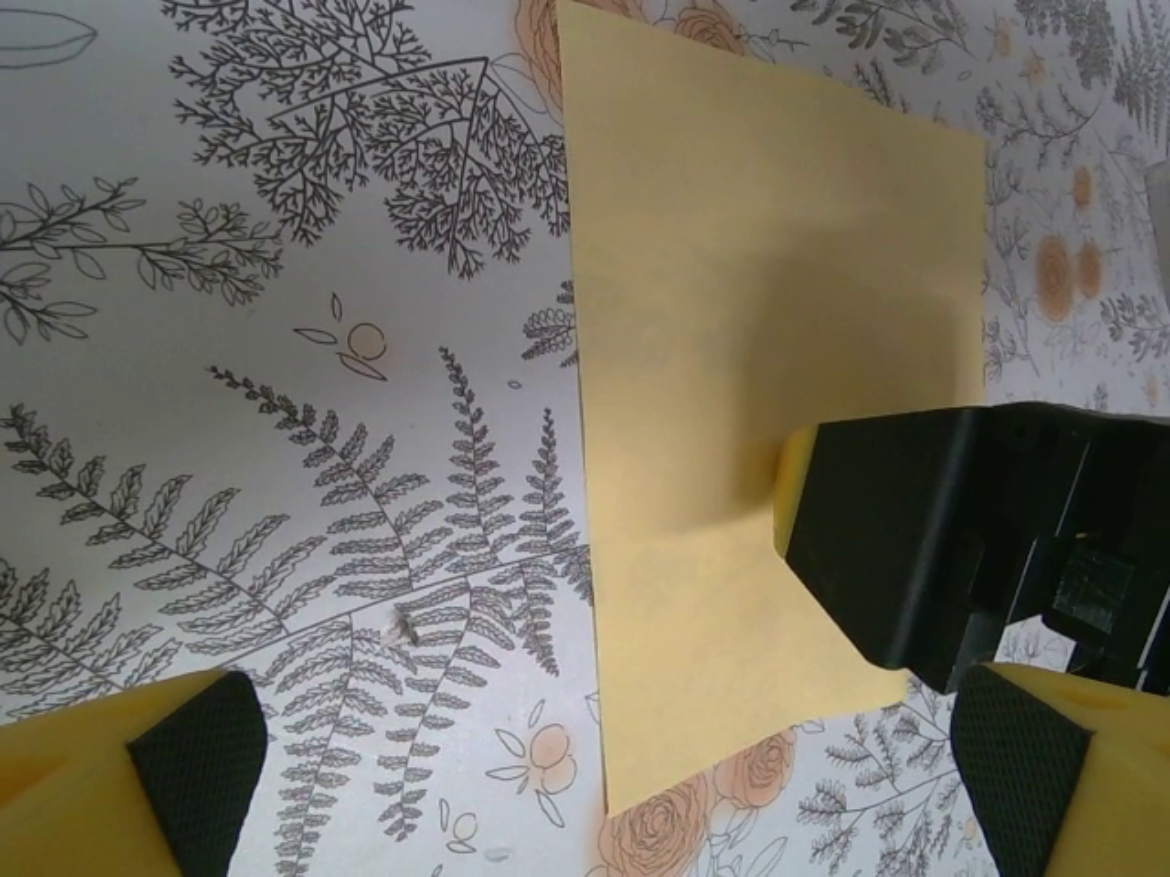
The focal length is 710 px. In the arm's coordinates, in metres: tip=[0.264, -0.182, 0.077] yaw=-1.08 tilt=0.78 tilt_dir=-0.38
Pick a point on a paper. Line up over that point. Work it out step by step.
Paper: at (777, 232)
Going straight down, the gripper lands at: (415, 615)
Gap right in the image ≈ 0.111 m
Gap up in the image ≈ 0.096 m
Image right, in the arm's axes = (cos(yaw), sin(yaw)) = (cos(-1.08), sin(-1.08)) = (0.471, -0.882)
Image up, in the arm's axes = (-sin(yaw), cos(yaw)) = (0.882, 0.471)
Move = gap right · image right + gap up · image up = 0.111 · (0.471, -0.882) + 0.096 · (0.882, 0.471) = (0.137, -0.053) m
New position = tip + move = (0.264, -0.182) + (0.137, -0.053) = (0.401, -0.235) m
Distance to move = √(0.137² + (-0.053)²) = 0.147 m
Lined up already (within 0.02 m)? 0.147 ≥ 0.02, so no
